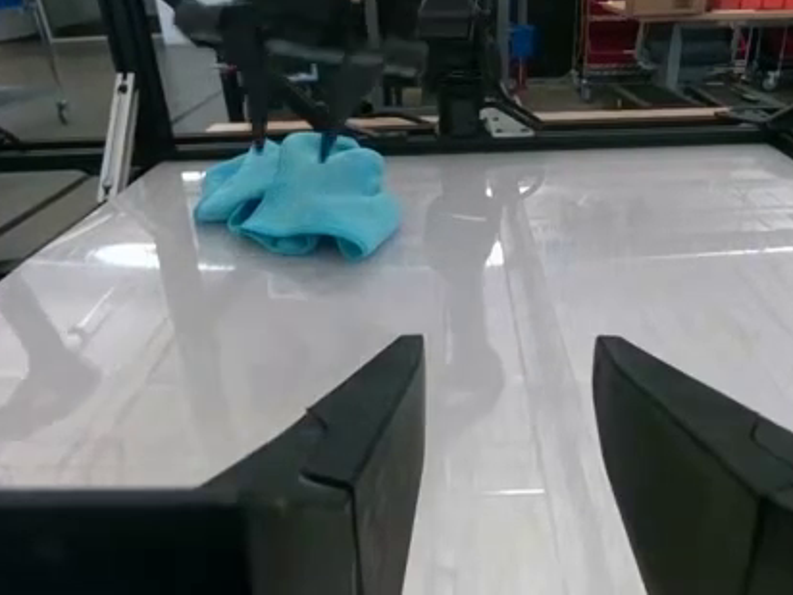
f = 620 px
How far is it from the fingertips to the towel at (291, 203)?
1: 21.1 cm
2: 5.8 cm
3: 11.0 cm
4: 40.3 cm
4: 40.3 cm
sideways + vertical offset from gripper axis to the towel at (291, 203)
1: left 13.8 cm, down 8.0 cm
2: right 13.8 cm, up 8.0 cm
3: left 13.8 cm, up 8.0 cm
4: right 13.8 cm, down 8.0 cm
1: left 13.8 cm, down 8.0 cm
